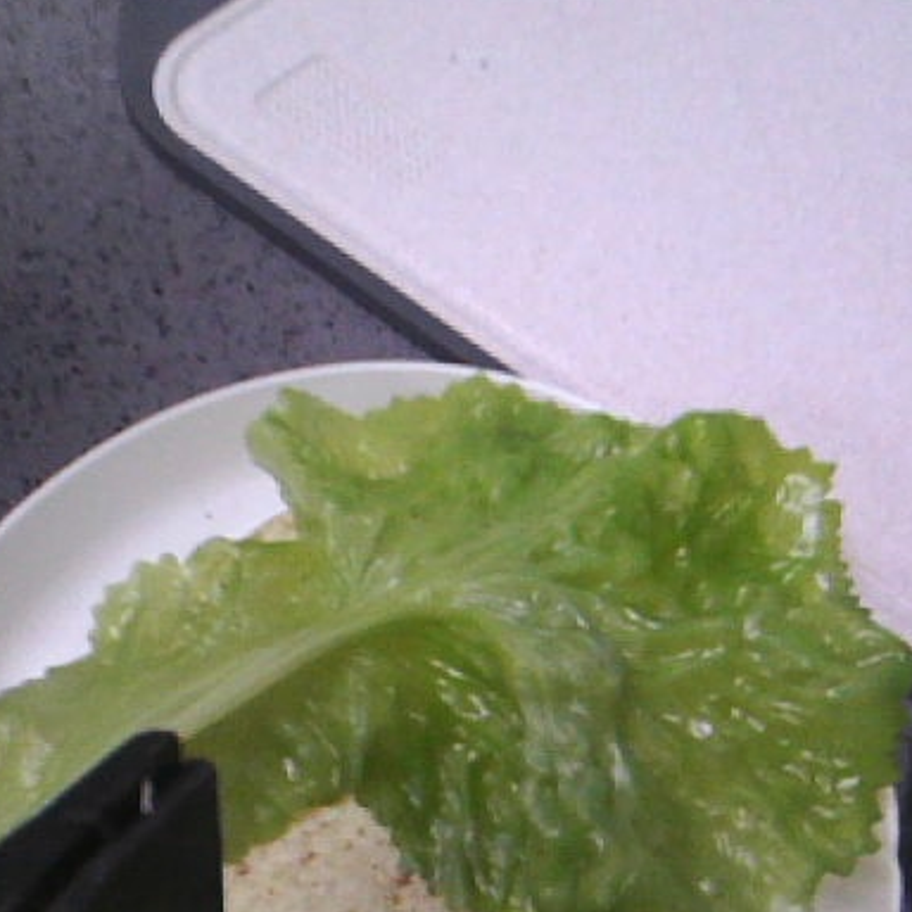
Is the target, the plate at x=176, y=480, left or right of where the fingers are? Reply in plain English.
Left!
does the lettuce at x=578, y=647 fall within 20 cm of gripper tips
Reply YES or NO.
YES
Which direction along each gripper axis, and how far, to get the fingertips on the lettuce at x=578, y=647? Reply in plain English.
Move the gripper 0.4 cm to the right, 2.1 cm down and 7.3 cm forward.
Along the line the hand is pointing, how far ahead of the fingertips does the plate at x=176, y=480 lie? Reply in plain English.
Approximately 13.6 cm.
